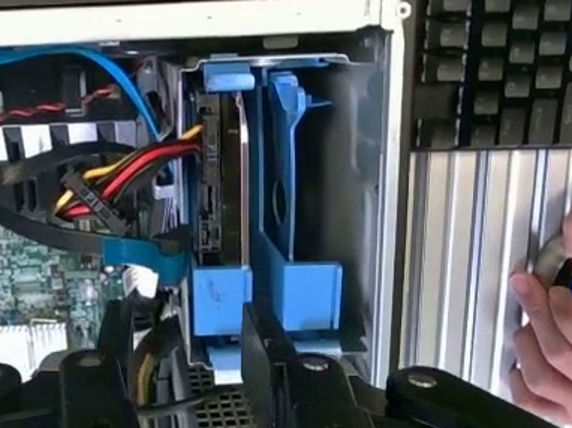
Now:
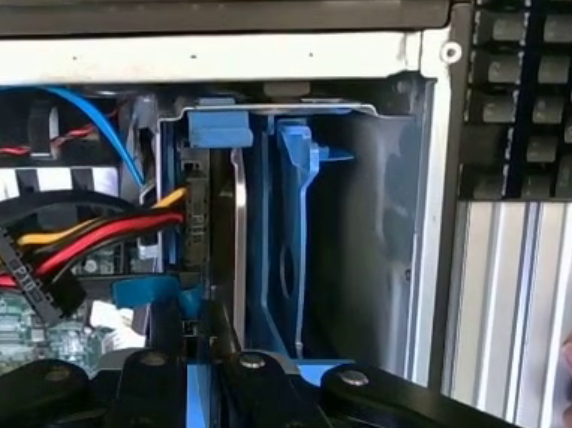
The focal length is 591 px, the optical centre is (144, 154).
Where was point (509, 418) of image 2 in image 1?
[468, 342]
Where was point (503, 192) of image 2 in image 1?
[456, 142]
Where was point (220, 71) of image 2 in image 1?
[230, 28]
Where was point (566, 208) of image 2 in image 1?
[511, 155]
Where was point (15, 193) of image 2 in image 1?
[49, 147]
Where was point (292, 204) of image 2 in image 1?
[283, 142]
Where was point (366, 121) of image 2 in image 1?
[340, 73]
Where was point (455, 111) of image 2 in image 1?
[409, 57]
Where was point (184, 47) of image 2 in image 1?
[202, 10]
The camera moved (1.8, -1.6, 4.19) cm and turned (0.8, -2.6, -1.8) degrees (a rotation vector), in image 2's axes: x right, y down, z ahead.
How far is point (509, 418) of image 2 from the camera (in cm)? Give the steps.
Match in image 1: (468, 342)
Lens distortion: small
With the camera's turn undone = (468, 342) rotated by (-0.8, 2.6, 1.8) degrees = (499, 367)
Disparity in y = 367 - 418 = -51 px
Pixels from centre = 367 - 154 = 213 px
Depth = (focal length * move down - pixels from centre * move ahead) / disparity = (591 * (-1.6) - 213 * 4.19) / (-51) = (-945.6 - 892.47) / (-51) = -1838.07 / (-51) = 36.0 cm
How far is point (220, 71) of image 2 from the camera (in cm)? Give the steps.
Match in image 1: (230, 28)
Lens distortion: small
With the camera's turn undone = (230, 28) rotated by (-0.8, 2.6, 1.8) degrees = (261, 39)
Disparity in x = 261 - 220 = 41 px
Pixels from centre = 261 - 144 = 117 px
Depth = (focal length * move right - pixels from centre * move ahead) / disparity = (591 * 1.8 - 117 * 4.19) / 41 = (1063.8 - 490.23) / 41 = 573.57 / 41 = 14.0 cm
